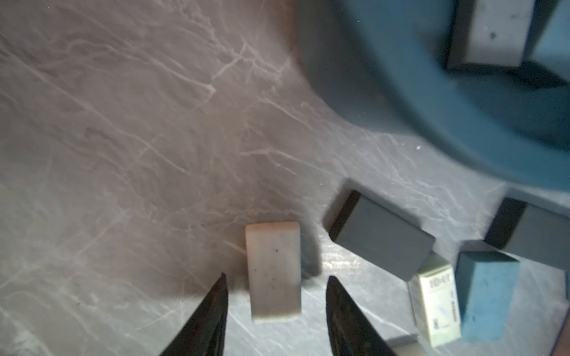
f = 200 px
Question: To put the teal storage box at (487,271) dead centre, is aiming the camera a bit more to the right the correct fix?
Answer: yes

Question: Using column numbers that increase to the right, is the column of the dark eraser at (369,230) the bigger number compared with the white eraser at (272,239)?
Answer: yes

Question: To make the white eraser at (272,239)'s bounding box enclose the dark eraser at (369,230) as well, do you extend it on the left or right side?
Answer: right

